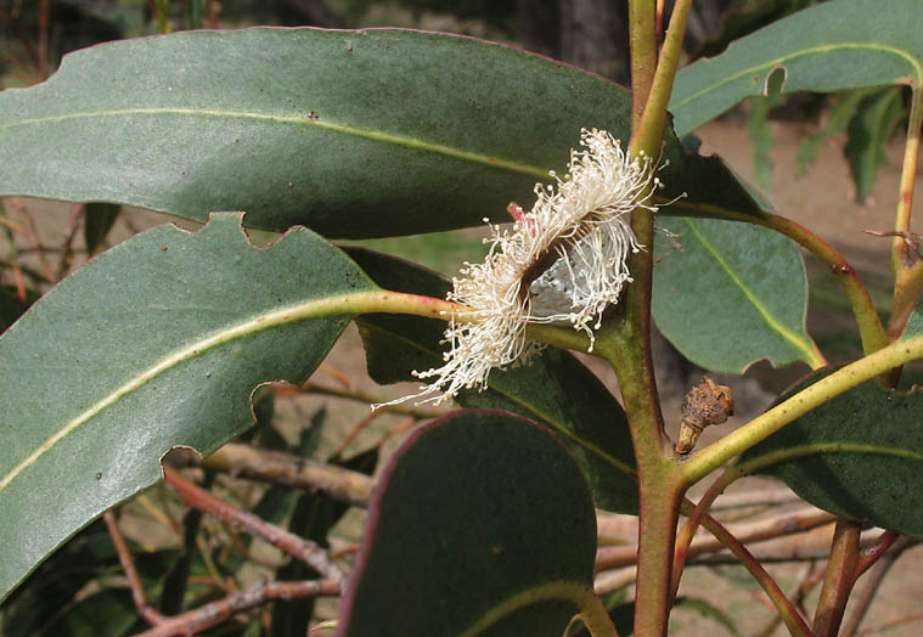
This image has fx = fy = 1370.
How far would I have to move to get from the brown seed capsule seen at x=703, y=412 to the reddish stem seen at x=240, y=604 in a straight line, in cm? Format: JSON Answer: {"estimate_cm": 12.3}
How far would I have to move to get from the eucalyptus leaf seen at x=474, y=535 to the cluster of white stamens seen at x=547, y=265 in a straight line, in cm? Format: JSON Answer: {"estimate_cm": 5.2}
Longest visible extent of the brown seed capsule seen at x=703, y=412, in cm? Format: JSON Answer: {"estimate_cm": 1.1}
What is the longest dimension of the cluster of white stamens seen at x=547, y=265, in cm? Format: JSON Answer: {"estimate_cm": 4.4}
